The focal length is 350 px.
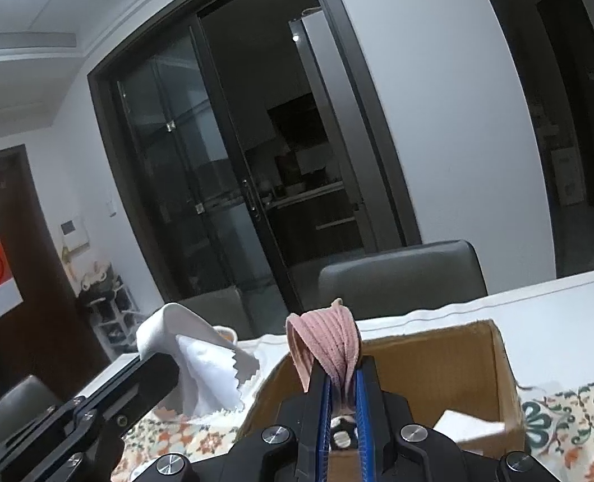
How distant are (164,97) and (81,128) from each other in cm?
69.7

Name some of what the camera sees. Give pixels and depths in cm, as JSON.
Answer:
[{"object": "pink ribbed headband", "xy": [328, 341], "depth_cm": 11.1}, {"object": "box", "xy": [482, 383], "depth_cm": 30.4}]

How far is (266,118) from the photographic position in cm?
362.0

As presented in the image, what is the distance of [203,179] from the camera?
183.9 centimetres

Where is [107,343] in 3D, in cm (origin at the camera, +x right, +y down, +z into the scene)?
(-134.3, 66.7, 208.5)

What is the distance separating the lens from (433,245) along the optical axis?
2.250ft

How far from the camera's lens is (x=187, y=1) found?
1429 millimetres

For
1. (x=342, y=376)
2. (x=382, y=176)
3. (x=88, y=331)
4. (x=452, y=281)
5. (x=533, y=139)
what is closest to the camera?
(x=342, y=376)

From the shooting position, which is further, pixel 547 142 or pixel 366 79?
pixel 547 142

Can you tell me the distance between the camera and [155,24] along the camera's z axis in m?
1.519

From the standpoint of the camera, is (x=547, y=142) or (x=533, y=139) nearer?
(x=533, y=139)

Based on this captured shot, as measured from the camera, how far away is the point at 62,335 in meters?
1.834

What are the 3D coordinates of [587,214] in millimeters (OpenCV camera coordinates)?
(2617, -321, 2335)

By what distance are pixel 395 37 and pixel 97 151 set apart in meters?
1.808

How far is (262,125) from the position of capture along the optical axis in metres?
3.662

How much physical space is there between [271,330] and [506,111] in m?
1.686

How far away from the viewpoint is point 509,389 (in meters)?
0.201

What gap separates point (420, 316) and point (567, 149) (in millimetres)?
3176
